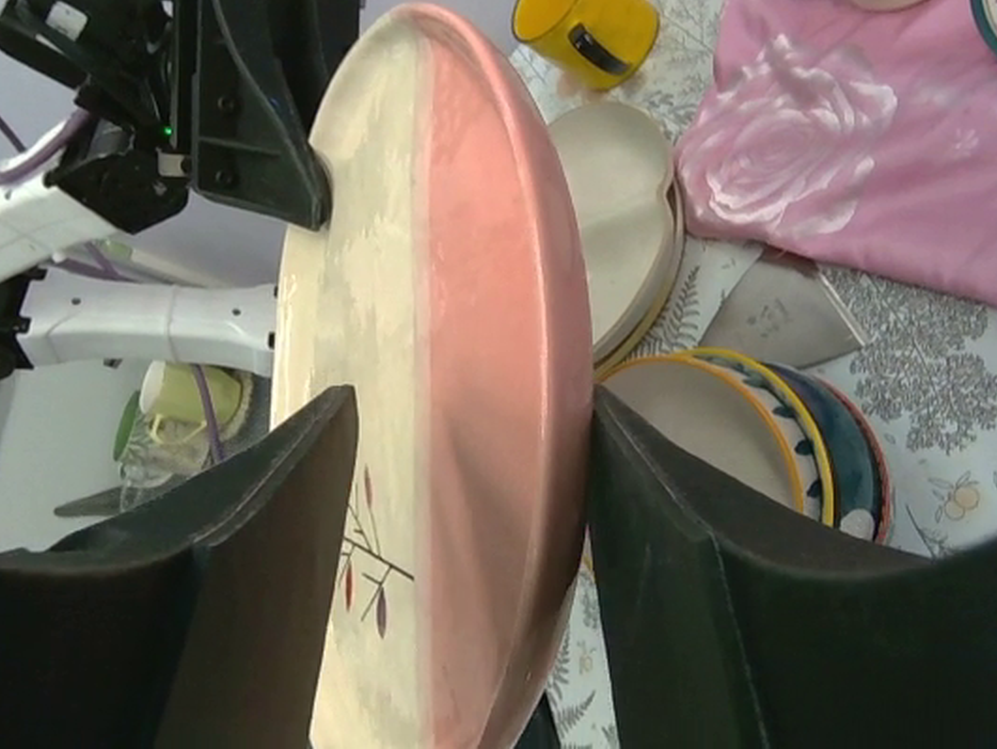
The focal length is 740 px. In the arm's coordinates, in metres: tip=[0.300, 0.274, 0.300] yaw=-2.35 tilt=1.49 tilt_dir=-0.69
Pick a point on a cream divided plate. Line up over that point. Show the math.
Cream divided plate: at (612, 147)
Where the gripper would land: (963, 593)
Error right in the picture ≈ -0.119 m
Error up in the picture ≈ 0.324 m
Picture right, in the arm's axes = (cos(yaw), sin(yaw)) = (cos(-2.35), sin(-2.35)) = (-0.703, -0.711)
Picture up, in the arm's axes = (-sin(yaw), cos(yaw)) = (0.711, -0.703)
Move = error right × picture right + error up × picture up = -0.119 × (-0.703, -0.711) + 0.324 × (0.711, -0.703) = (0.314, -0.143) m
Target = tip + move = (0.300, 0.274) + (0.314, -0.143) = (0.614, 0.131) m
Distance to move = √(0.314² + (-0.143)²) = 0.345 m
Already lined up (within 0.02 m)? 0.345 ≥ 0.02, so no
